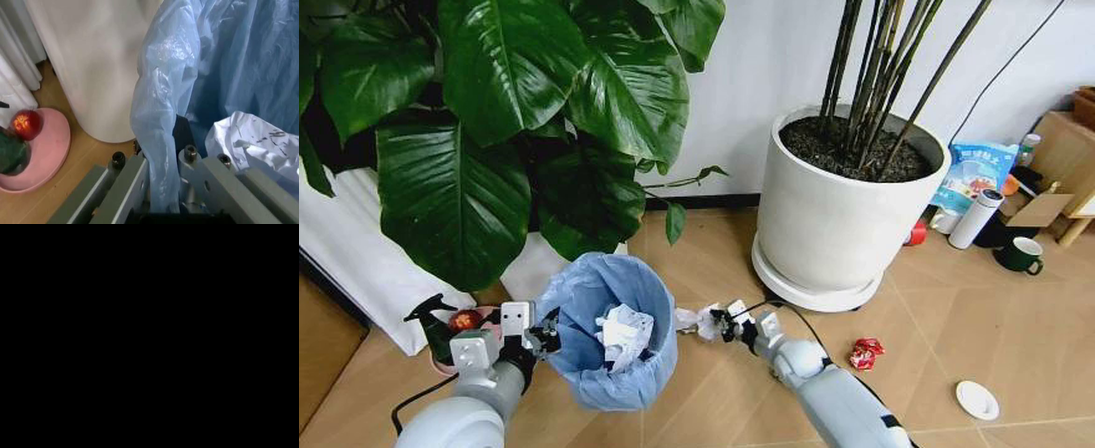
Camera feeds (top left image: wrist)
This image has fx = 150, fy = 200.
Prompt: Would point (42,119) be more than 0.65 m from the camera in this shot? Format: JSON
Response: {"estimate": false}

